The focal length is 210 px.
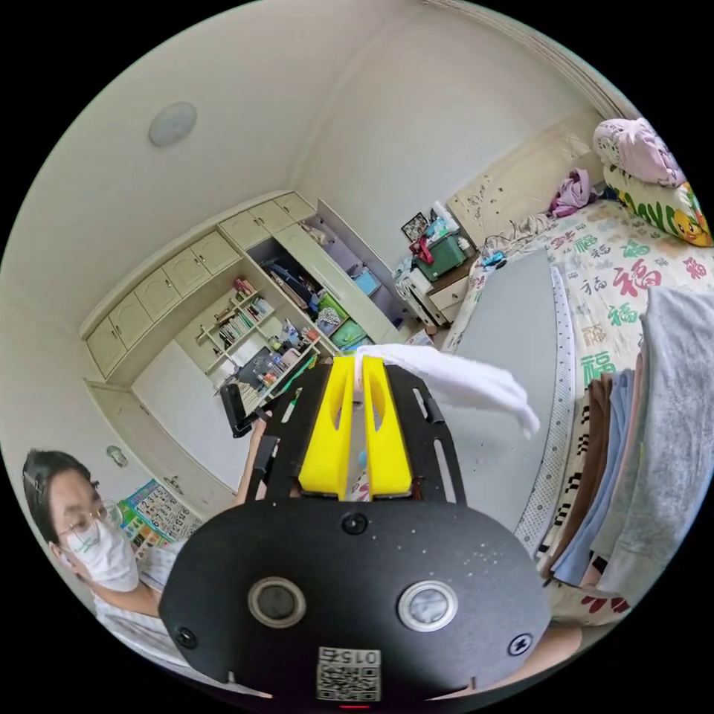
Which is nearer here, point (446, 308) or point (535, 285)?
point (535, 285)

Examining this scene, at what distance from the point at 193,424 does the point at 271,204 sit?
10.464 ft

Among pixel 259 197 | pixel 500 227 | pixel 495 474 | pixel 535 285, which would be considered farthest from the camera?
pixel 259 197

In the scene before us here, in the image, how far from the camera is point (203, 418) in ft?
7.443

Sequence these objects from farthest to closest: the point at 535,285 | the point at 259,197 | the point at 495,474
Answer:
the point at 259,197, the point at 535,285, the point at 495,474

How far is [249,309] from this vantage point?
8.454 ft

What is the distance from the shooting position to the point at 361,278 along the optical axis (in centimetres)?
293.6

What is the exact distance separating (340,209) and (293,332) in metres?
1.864

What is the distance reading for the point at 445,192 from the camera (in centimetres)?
163.4

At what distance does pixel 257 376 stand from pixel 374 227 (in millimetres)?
2402

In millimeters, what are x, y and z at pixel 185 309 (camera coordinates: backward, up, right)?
(-1986, 653, -2005)

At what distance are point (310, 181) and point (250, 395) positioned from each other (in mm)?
3031

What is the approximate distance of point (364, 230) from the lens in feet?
8.384

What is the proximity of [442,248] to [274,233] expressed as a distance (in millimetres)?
2090

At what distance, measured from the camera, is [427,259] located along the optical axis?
1.966 metres

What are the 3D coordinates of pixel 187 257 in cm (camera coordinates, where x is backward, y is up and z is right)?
(-186.6, 127.5, -200.8)

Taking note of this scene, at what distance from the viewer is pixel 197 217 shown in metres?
1.783

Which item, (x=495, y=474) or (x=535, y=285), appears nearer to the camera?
(x=495, y=474)

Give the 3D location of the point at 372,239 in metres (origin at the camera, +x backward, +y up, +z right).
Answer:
(-2.603, 1.713, 0.253)

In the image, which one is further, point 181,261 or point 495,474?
point 181,261

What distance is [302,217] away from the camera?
2.575 meters

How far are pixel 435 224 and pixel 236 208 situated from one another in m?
2.550

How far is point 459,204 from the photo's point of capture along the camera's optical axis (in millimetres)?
1611
